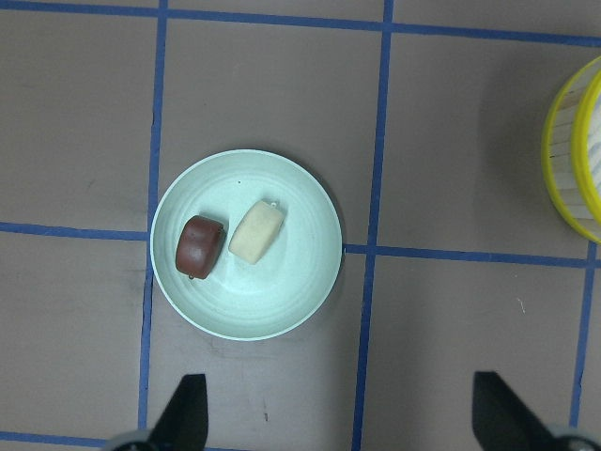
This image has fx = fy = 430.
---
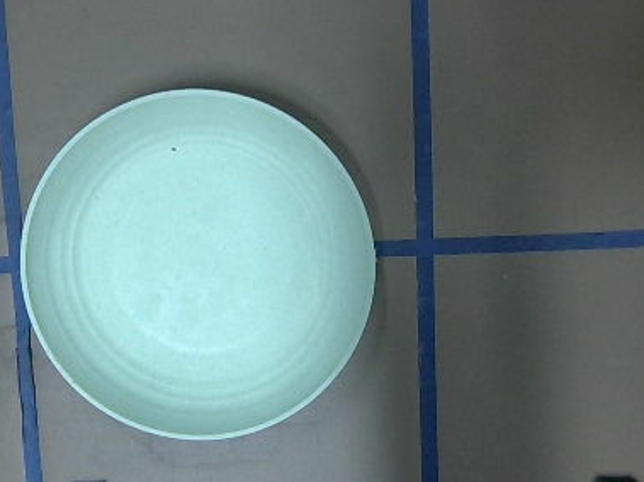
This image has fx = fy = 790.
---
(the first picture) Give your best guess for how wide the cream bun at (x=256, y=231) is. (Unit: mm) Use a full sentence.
For the cream bun at (x=256, y=231), the width is 39 millimetres.
